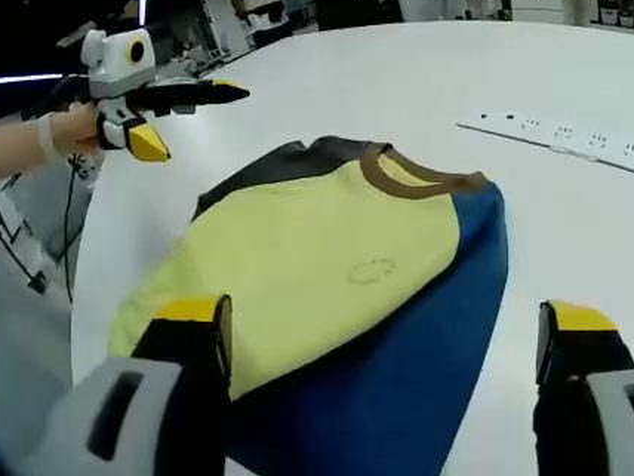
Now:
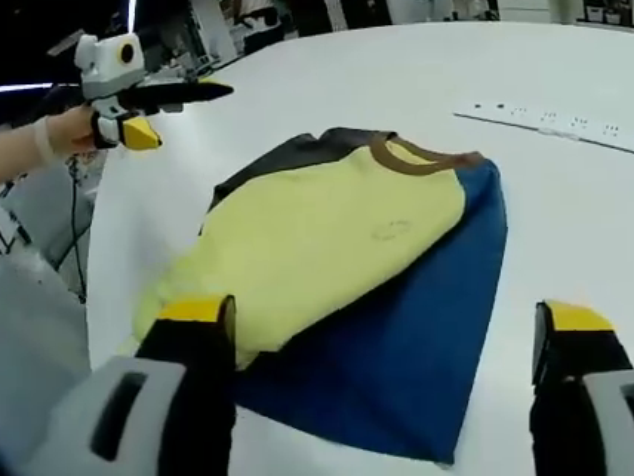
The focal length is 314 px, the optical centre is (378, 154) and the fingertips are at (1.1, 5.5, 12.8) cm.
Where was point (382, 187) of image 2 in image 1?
[372, 210]
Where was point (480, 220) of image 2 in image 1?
[478, 260]
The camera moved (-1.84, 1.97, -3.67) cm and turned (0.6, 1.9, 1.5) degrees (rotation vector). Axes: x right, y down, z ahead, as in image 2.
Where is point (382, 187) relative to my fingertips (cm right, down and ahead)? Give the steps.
In image 1: (372, 210)
Lens distortion: small
With the camera's turn undone = (372, 210) rotated by (-0.6, -1.9, -1.5) degrees = (363, 214)
Shift in y = 214 - 187 = 27 px
Pixels from centre = 214 - 154 = 60 px
Depth = (focal length * move down - pixels from centre * move ahead) / shift = (314 * 1.97 - 60 * (-3.67)) / 27 = (618.58 - (-220.2)) / 27 = 838.78 / 27 = 31.1 cm
Right of the camera = (x - centre x) * depth / focal length = (382 - 378) * 31.1 / 314 = 0.4 cm
Down from the camera = (y - centre y) * depth / focal length = (187 - 154) * 31.1 / 314 = 3.3 cm
Offset = (right, down, depth) - fingertips = (0.4, 3.3, 31.1) - (1.1, 5.5, 12.8) = (-0.7, -2.2, 18.3) cm
Between the fingers? no
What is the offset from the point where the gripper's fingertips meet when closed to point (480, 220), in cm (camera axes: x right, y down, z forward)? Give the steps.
In image 1: (478, 260)
Lens distortion: too large to triangulate
Estimated depth ≈ 23.1 cm
Right of the camera ≈ 7.9 cm
Down from the camera ≈ 5.1 cm
Offset = (right, down, depth) - fingertips = (7.9, 5.1, 23.1) - (1.1, 5.5, 12.8) = (6.8, -0.4, 10.3) cm
Between the fingers? no
